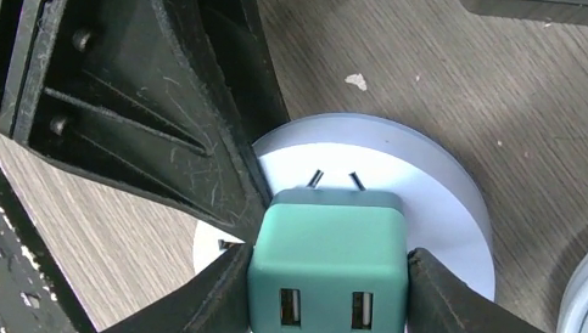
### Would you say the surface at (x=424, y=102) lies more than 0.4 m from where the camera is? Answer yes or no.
no

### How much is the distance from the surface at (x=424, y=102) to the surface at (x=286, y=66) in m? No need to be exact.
0.07

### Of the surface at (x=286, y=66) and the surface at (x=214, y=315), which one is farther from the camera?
surface at (x=286, y=66)

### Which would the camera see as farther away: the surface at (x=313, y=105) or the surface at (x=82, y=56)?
surface at (x=313, y=105)

